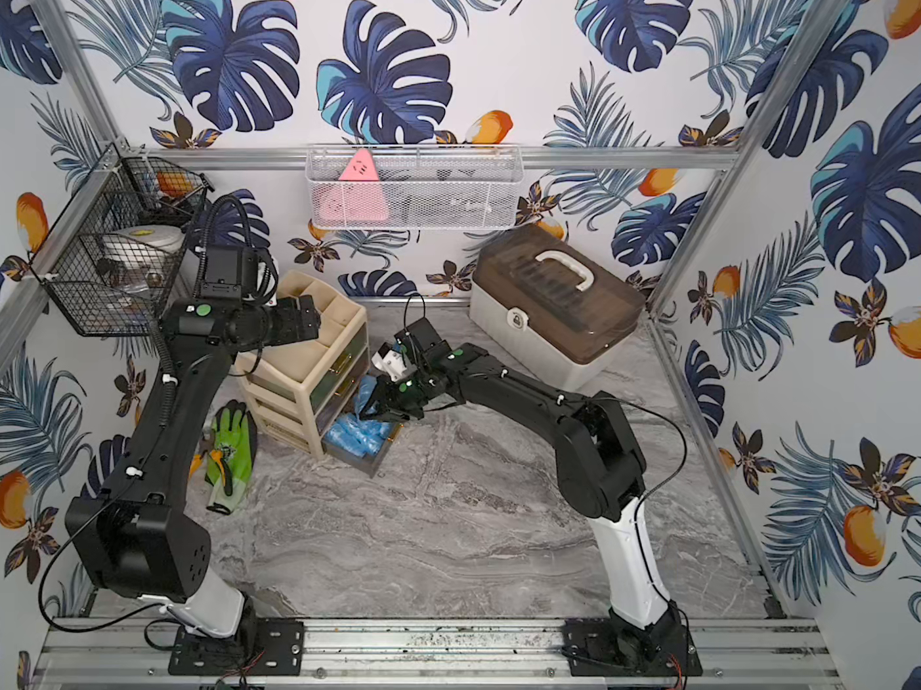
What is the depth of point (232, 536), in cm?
87.5
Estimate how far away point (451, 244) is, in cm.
116.3
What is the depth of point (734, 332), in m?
0.985
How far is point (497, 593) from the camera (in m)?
0.816
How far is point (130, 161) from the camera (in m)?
0.931
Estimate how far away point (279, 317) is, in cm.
71.3
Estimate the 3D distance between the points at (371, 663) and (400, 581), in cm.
12.7
